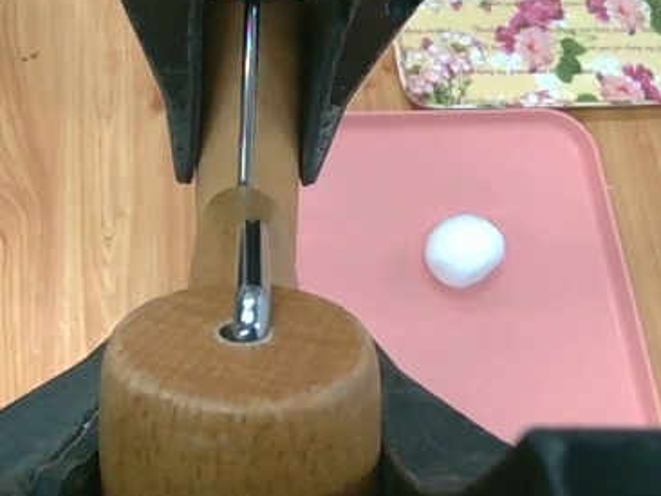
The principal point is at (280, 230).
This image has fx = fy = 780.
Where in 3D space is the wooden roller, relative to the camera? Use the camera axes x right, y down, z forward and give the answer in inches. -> (-0.2, 0.8, 3.2)
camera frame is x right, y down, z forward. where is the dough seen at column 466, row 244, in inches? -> (4.3, 0.3, 17.8)
